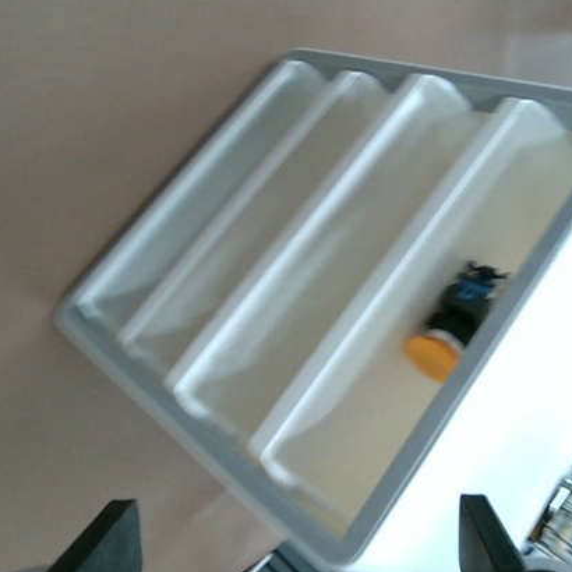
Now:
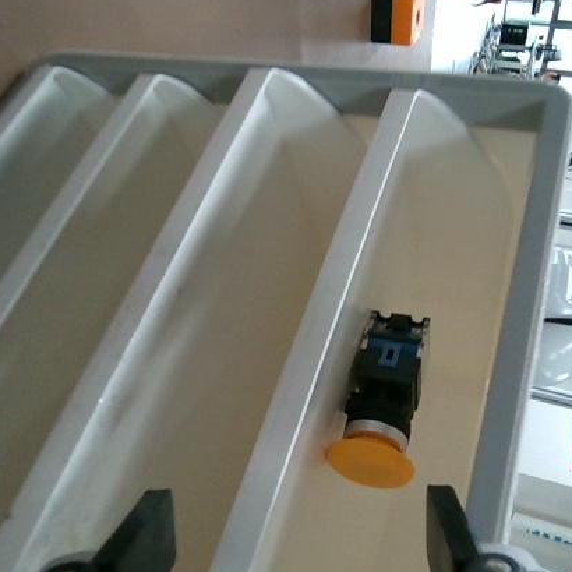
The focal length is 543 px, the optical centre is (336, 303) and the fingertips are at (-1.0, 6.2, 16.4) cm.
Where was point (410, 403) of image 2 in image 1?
[471, 328]
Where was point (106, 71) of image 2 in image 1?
[326, 65]
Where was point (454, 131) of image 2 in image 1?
[555, 132]
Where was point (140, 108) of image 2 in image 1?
[336, 93]
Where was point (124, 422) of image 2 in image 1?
[282, 292]
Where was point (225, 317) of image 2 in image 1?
[362, 243]
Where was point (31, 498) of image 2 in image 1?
[218, 324]
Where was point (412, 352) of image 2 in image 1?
[484, 293]
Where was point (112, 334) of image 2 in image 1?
[280, 238]
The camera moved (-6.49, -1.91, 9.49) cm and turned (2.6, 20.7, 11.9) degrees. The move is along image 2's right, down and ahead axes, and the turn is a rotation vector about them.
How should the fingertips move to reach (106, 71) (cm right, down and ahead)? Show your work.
Same point in image 1: (326, 65)
Lens distortion: small, but the point shifts too little to triangulate reliably
Depth by eye ≈ 28.3 cm
Right of the camera ≈ -12.1 cm
Down from the camera ≈ -12.2 cm
Offset = (right, down, depth) - fingertips = (-12.1, -12.2, 28.3) - (-1.0, 6.2, 16.4) = (-11.1, -18.4, 11.9) cm
Would the fingertips close on that exact spot? no
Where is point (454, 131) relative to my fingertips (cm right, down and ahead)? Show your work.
Same point in image 1: (555, 132)
Lens distortion: small
With the camera's turn undone = (555, 132) rotated by (-2.6, -20.7, -11.9) degrees = (314, 150)
Shift in x = 314 - 454 = -140 px
Pixels from centre = 314 - 336 = -22 px
Depth = (focal length × move right - pixels from centre × move ahead) / shift = (543 × (-6.49) - (-22) × 9.49) / (-140) = (-3524.07 - (-208.78)) / (-140) = -3315.29 / (-140) = 23.7 cm
Right of the camera = (x - centre x) × depth / focal length = (454 - 336) × 23.7 / 543 = 5.2 cm
Down from the camera = (y - centre y) × depth / focal length = (131 - 303) × 23.7 / 543 = -7.5 cm
Offset = (right, down, depth) - fingertips = (5.2, -7.5, 23.7) - (-1.0, 6.2, 16.4) = (6.2, -13.7, 7.3) cm
Would the fingertips close on that exact spot? no
